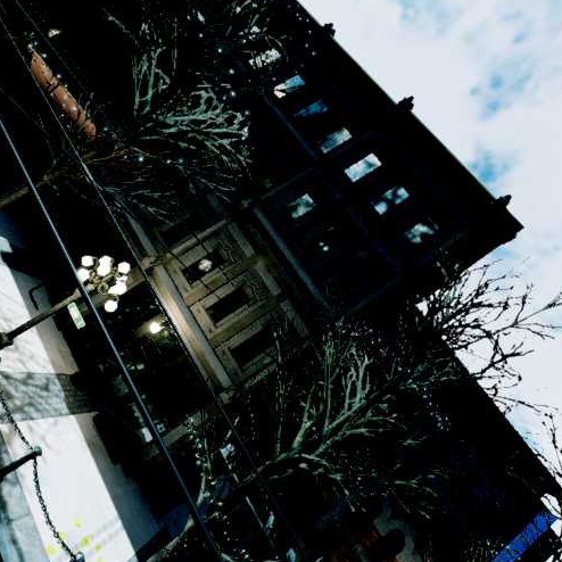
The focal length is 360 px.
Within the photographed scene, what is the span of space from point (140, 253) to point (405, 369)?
9.70 meters

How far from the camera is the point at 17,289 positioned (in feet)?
37.4

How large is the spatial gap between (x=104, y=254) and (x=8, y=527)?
830 cm

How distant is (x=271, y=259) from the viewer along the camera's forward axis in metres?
12.2

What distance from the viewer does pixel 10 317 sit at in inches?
407

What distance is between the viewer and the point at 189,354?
3.04m

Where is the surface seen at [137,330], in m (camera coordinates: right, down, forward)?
(-4.53, 1.51, 12.06)

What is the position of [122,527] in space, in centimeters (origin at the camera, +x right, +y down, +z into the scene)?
(-381, 592, 954)

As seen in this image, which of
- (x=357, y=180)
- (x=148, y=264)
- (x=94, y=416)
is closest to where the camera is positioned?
(x=94, y=416)

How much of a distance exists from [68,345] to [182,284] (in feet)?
12.8

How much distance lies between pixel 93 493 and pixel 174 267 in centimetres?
641

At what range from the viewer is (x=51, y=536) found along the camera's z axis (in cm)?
761

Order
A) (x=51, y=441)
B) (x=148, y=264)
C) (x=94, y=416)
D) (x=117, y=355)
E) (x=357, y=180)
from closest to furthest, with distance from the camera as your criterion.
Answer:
(x=117, y=355) < (x=51, y=441) < (x=94, y=416) < (x=148, y=264) < (x=357, y=180)

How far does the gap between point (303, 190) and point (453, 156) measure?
5390 mm

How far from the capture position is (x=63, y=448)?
9262 mm

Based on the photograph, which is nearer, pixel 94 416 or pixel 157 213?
pixel 94 416

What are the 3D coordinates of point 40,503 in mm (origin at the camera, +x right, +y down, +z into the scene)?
(-4224, 3891, 7030)

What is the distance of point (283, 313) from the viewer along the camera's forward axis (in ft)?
38.5

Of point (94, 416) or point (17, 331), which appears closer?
point (17, 331)

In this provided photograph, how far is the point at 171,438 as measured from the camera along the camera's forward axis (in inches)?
437

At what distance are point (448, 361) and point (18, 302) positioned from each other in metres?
13.0

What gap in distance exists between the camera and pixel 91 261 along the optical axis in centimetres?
858

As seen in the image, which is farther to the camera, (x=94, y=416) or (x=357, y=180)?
(x=357, y=180)
